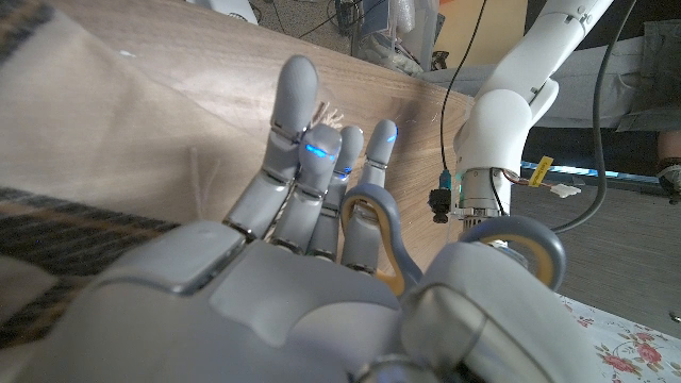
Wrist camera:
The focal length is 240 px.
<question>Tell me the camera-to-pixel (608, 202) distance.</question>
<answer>I'd estimate 1.376 metres.</answer>
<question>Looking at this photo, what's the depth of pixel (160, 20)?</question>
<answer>Looks like 0.144 metres.</answer>
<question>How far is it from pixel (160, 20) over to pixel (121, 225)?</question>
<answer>It comes to 0.117 metres.</answer>
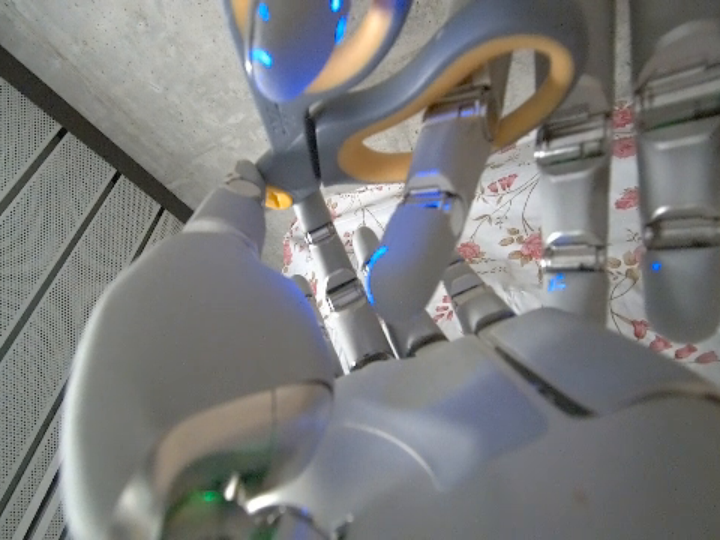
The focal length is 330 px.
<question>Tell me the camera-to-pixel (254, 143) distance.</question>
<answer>I'd estimate 1.121 metres.</answer>
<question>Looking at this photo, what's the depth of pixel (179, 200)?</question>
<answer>Looks like 1.445 metres.</answer>
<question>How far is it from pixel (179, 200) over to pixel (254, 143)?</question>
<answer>It comes to 0.574 metres.</answer>
